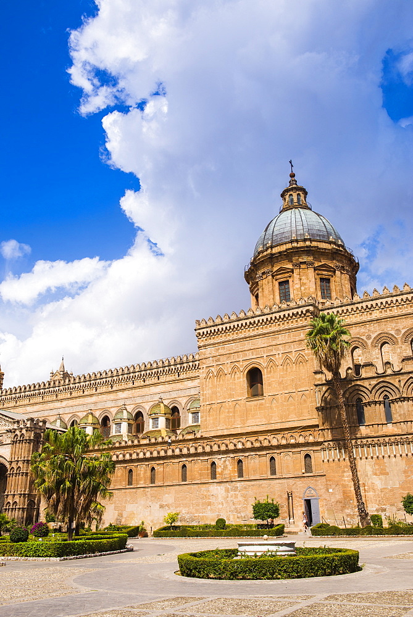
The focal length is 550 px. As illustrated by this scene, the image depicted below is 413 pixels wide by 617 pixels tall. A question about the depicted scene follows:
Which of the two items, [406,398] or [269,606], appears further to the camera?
[406,398]

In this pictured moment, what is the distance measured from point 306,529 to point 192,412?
1671cm

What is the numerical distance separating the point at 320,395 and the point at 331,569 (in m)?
20.0

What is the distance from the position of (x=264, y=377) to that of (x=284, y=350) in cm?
237

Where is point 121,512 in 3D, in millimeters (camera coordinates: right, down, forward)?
(-5729, 13821, 37250)

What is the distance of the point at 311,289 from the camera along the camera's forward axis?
141 ft

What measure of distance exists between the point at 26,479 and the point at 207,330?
56.4 feet

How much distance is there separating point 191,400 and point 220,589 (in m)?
34.9

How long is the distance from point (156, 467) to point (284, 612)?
95.7 ft

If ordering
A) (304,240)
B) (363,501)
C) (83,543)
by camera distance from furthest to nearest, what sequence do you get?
(304,240)
(363,501)
(83,543)

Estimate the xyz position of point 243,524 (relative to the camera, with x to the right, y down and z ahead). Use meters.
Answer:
(2.13, 12.46, 31.66)

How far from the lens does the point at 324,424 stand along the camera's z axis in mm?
31938

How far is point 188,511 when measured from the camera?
34.6 meters

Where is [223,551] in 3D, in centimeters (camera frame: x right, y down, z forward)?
(50, 707, 1595)

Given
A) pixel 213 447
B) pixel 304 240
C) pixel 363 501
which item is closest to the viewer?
pixel 363 501

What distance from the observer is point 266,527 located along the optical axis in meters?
29.6

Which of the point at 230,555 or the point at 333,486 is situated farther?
the point at 333,486

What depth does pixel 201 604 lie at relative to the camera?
33.1ft

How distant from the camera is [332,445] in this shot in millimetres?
30859

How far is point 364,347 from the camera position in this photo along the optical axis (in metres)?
37.2

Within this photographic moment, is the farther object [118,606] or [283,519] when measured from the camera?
[283,519]

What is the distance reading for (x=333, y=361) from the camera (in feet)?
102

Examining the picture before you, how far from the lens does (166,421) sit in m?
46.2
